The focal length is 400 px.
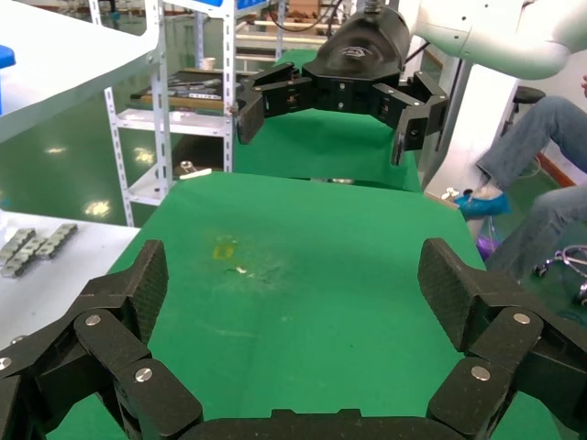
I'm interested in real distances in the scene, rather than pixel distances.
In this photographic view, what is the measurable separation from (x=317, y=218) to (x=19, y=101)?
0.53 m

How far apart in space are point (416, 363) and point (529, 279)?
196.6 cm

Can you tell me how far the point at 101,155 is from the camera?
2829 mm

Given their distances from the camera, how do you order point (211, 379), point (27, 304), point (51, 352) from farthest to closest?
1. point (27, 304)
2. point (211, 379)
3. point (51, 352)

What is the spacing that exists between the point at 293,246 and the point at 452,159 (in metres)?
1.48

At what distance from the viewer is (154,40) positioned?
0.65 m

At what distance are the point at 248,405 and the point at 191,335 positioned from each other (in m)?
0.12

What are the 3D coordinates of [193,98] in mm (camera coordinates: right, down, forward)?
(-410, -495, 1603)

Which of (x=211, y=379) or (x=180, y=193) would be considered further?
(x=180, y=193)

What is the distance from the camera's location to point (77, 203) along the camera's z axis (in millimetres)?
2303

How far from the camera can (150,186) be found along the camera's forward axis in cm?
179.3

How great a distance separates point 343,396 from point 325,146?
107.2 cm

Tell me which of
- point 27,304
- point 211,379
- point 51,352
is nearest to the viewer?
point 51,352

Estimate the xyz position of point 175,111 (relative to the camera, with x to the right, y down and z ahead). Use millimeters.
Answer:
(-487, -449, 1619)

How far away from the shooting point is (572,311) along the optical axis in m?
1.98

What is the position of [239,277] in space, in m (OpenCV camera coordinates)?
(-0.084, 0.089, 0.617)

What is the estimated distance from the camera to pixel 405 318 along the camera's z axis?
579 millimetres

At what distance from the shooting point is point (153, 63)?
0.66 metres

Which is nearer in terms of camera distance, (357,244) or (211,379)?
(211,379)

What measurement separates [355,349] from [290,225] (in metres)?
0.29

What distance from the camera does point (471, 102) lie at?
178.9 cm

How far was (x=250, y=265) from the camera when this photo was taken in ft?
2.12

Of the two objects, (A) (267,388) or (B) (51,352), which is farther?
(A) (267,388)
